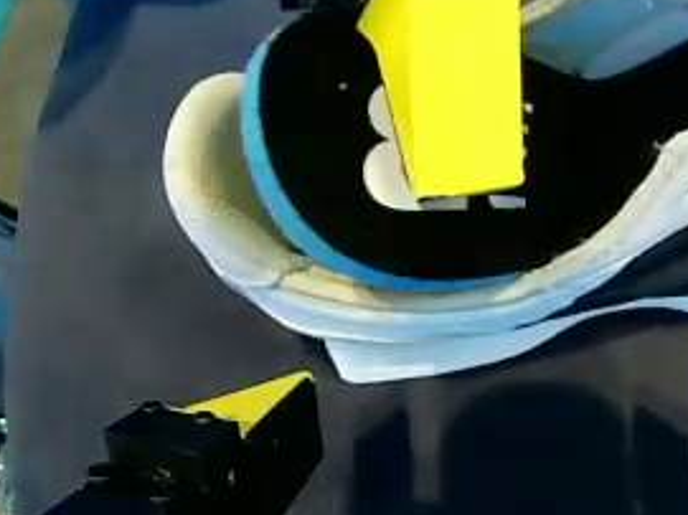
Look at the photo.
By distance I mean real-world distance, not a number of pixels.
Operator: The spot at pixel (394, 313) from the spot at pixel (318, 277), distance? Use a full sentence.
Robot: The straight-line distance between the spot at pixel (394, 313) and the spot at pixel (318, 277) is 0.020 meters.
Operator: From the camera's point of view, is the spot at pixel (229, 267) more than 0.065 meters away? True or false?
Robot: true
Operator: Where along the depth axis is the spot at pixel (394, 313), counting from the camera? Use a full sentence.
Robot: Relative to the camera, the spot at pixel (394, 313) sits at a depth of 0.126 meters.
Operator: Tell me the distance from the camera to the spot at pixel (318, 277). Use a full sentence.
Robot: The camera depth at the spot at pixel (318, 277) is 0.125 meters.
